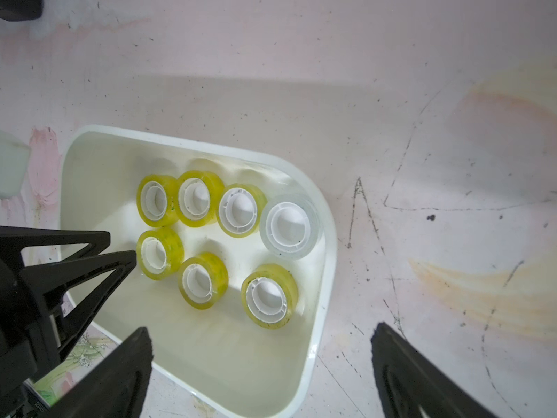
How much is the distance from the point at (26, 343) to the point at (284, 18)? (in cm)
about 26.5 cm
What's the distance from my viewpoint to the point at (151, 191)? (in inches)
about 8.8 in
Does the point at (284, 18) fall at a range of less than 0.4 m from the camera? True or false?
true
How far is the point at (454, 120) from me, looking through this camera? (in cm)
about 15.7 cm
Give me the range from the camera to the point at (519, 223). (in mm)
about 153 mm
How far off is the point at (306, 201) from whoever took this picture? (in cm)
about 17.5 cm
